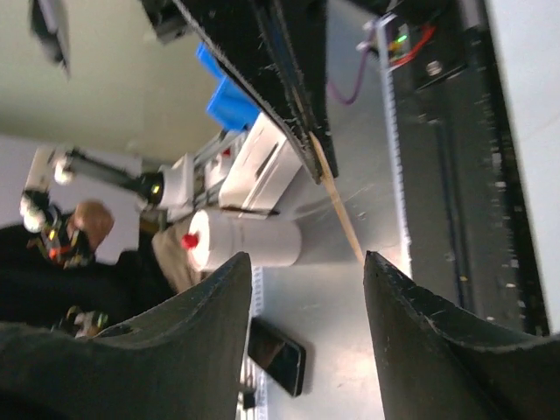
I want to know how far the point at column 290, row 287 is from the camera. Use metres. 0.641 metres
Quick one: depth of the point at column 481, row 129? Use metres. 0.369 metres
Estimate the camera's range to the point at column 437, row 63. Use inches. 16.3 inches
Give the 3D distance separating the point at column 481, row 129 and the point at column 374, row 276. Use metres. 0.327 metres
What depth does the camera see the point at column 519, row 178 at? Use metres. 0.337 metres
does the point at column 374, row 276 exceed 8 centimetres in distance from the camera Yep
